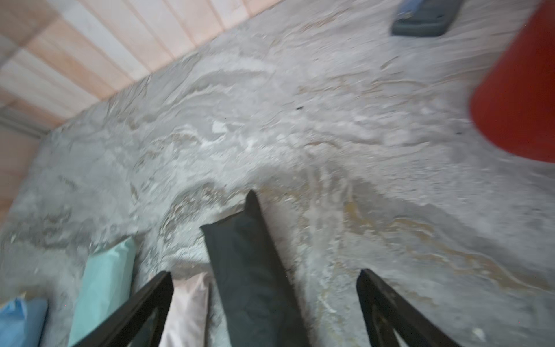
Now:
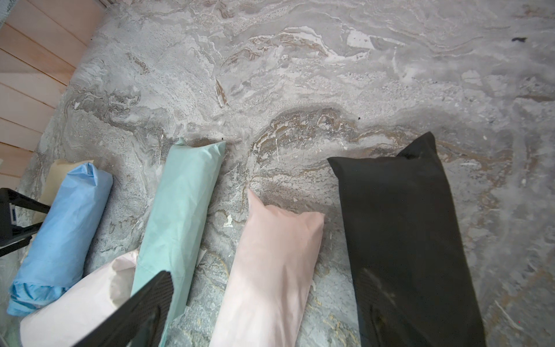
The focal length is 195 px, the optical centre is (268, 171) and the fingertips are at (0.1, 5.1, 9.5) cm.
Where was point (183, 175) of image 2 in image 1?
[94, 282]
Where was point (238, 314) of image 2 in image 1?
out of view
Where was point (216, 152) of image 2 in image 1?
[123, 249]
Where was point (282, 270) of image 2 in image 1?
[167, 339]
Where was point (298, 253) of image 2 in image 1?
[179, 318]
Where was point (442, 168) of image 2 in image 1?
[260, 212]
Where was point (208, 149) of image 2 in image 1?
[115, 249]
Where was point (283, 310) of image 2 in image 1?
out of view
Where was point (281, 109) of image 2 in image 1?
[177, 192]
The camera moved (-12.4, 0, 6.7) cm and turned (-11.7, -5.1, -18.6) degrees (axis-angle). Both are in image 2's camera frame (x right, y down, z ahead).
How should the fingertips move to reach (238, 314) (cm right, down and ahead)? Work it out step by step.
Same point in image 1: out of view, so can't triangulate
Depth by eye: about 15.1 cm
Right of the camera: about -2.2 cm
Down from the camera: about 10.3 cm
Offset = (right, down, depth) - fingertips = (-2.2, 10.3, 15.1) - (0.1, 5.1, 9.5) = (-2.3, 5.2, 5.6) cm
If I closed now, would that point be between the fingertips? no
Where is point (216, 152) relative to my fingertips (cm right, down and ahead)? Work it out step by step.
Same point in image 1: (123, 249)
Lens distortion: small
Without the rotation = (123, 249) rotated by (11.7, 5.1, 18.6) degrees = (143, 161)
Shift in x = 143 - 216 = -73 px
Pixels from centre = 143 - 268 = -125 px
Depth = (focal length * move right - pixels from centre * move ahead) / shift = (195 * (-12.4) - (-125) * 6.7) / (-73) = (-2418 - (-837.5)) / (-73) = -1580.5 / (-73) = 21.7 cm
Right of the camera: about -5.7 cm
Down from the camera: about -1.9 cm
Offset = (right, down, depth) - fingertips = (-5.7, -1.9, 21.7) - (0.1, 5.1, 9.5) = (-5.8, -7.0, 12.2) cm
If I closed now, would that point be between the fingertips? no
